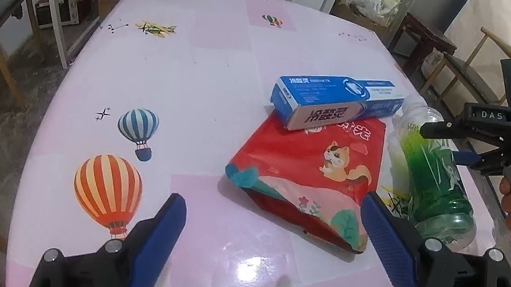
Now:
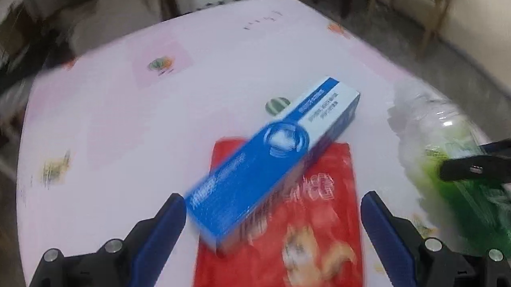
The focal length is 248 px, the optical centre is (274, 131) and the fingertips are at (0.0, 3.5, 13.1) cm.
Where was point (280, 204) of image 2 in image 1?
[333, 126]
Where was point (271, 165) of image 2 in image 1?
[344, 93]
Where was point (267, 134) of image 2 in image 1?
[345, 80]
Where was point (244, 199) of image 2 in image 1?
[324, 98]
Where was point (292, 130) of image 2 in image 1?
[360, 87]
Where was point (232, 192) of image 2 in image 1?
[317, 90]
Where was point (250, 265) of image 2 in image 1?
[299, 146]
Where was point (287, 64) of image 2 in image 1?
[360, 67]
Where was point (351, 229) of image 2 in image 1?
[373, 164]
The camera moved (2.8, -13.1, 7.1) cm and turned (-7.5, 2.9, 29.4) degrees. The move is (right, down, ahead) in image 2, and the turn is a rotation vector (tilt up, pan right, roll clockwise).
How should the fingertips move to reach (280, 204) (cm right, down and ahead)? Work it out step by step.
Match in image 1: (333, 126)
Lens distortion: small
With the camera's turn undone = (333, 126) rotated by (7.5, -2.9, -29.4) degrees = (303, 69)
Parallax in y = 69 - 204 = -135 px
Pixels from centre = 69 - 131 = -62 px
Depth = (focal length * move down - pixels from centre * move ahead) / parallax = (248 * (-13.1) - (-62) * 7.1) / (-135) = (-3248.8 - (-440.2)) / (-135) = -2808.6 / (-135) = 20.8 cm
Right of the camera ~ 0.5 cm
Down from the camera ~ 6.4 cm
From the fingertips = (right, down, depth) - fingertips = (0.5, 6.4, 20.8) - (0.0, 3.5, 13.1) = (0.5, 2.9, 7.7) cm
Would the fingertips close on that exact spot? no
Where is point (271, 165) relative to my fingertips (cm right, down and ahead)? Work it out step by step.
Match in image 1: (344, 93)
Lens distortion: small
With the camera's turn undone = (344, 93) rotated by (7.5, -2.9, -29.4) degrees = (297, 33)
Parallax in y = 33 - 165 = -132 px
Pixels from centre = 33 - 131 = -98 px
Depth = (focal length * move down - pixels from centre * move ahead) / parallax = (248 * (-13.1) - (-98) * 7.1) / (-132) = (-3248.8 - (-695.8)) / (-132) = -2553 / (-132) = 19.3 cm
Right of the camera = (x - centre x) * depth / focal length = (271 - 274) * 19.3 / 248 = -0.2 cm
Down from the camera = (y - centre y) * depth / focal length = (165 - 131) * 19.3 / 248 = 2.6 cm
From the fingertips = (right, down, depth) - fingertips = (-0.2, 2.6, 19.3) - (0.0, 3.5, 13.1) = (-0.2, -0.9, 6.2) cm
Would the fingertips close on that exact spot? no
